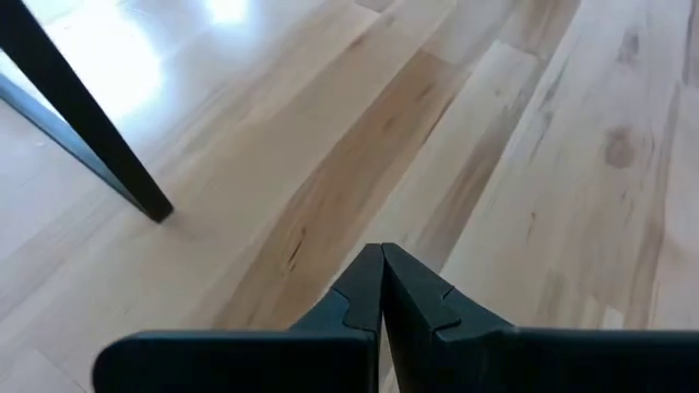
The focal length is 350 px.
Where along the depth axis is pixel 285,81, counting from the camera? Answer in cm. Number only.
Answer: 23.5
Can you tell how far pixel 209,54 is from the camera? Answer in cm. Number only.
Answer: 24.3
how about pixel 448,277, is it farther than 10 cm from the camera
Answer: Yes.
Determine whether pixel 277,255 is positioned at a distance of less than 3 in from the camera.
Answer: No.
